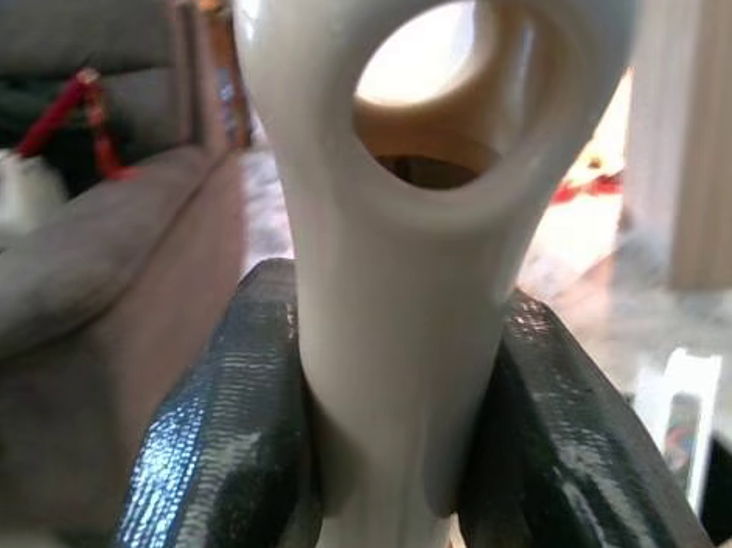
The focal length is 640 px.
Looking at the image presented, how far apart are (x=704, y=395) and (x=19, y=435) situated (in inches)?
35.69

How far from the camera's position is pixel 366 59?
2.73 inches

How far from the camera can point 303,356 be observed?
66 mm

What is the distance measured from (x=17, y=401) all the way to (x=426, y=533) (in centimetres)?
90.9

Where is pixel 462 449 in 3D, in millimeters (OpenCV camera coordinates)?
(11, 20, 74)

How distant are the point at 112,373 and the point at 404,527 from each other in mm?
858

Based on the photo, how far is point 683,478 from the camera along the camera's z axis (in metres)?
0.804

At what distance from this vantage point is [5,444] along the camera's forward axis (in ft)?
2.856

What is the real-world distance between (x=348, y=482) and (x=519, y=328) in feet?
0.086

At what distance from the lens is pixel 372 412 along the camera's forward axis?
64mm

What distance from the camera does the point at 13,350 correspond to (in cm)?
79.3

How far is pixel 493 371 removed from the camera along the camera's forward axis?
72 mm

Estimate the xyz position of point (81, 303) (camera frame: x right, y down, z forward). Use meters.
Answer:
(-0.371, 0.038, 0.804)

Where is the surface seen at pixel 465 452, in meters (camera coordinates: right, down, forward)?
(0.011, 0.020, 0.075)

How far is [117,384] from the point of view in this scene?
86.3 centimetres

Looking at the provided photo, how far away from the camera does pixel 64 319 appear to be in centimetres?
79.5

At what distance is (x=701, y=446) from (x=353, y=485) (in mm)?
853
